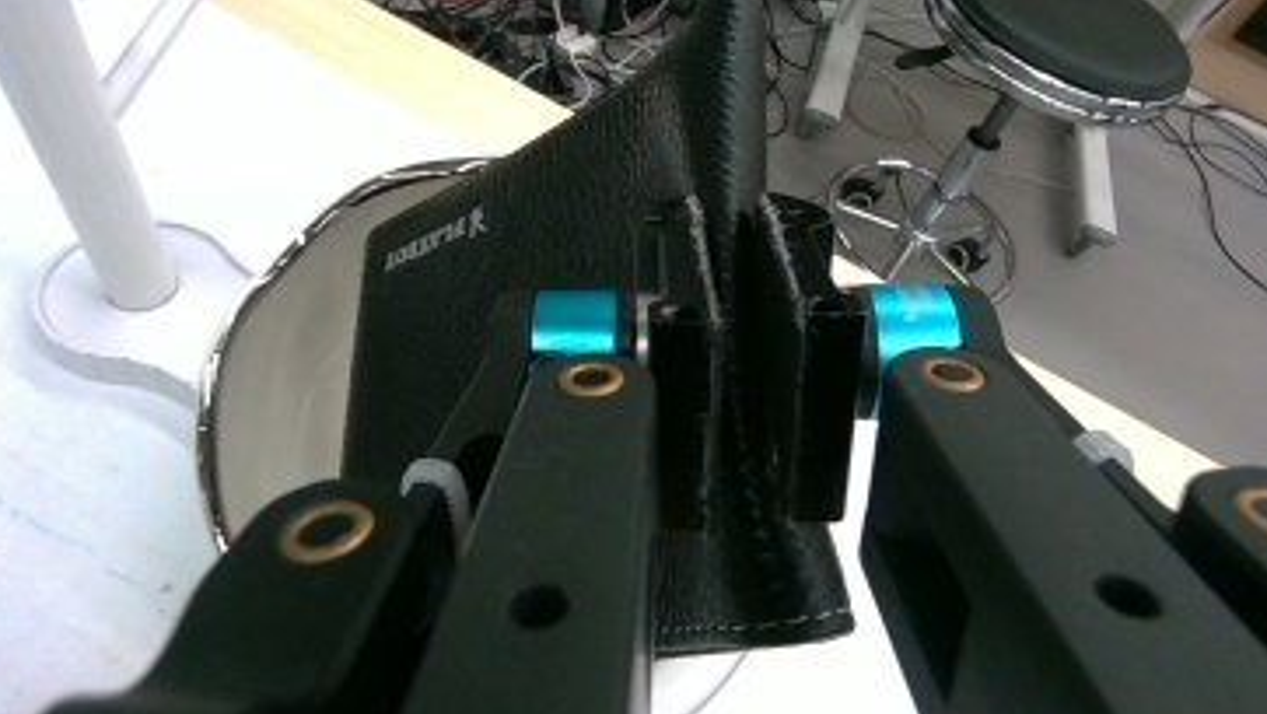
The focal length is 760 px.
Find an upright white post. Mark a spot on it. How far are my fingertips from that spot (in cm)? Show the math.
Where the fingertips would meet: pixel (724, 348), depth ≈ 11.2 cm
Upright white post: pixel (43, 96), depth ≈ 18.2 cm
Forward = object depth - fingertip depth = 18.2 - 11.2 = 7.0 cm
Right of the fingertips ≈ -15.9 cm
Down from the fingertips ≈ -5.7 cm
Straight-line distance = √(forward² + right² + down²) = √(7.0² + (-15.9)² + (-5.7)²) = 18.3 cm
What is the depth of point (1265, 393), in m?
1.37
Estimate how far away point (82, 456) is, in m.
0.22
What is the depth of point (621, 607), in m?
0.05
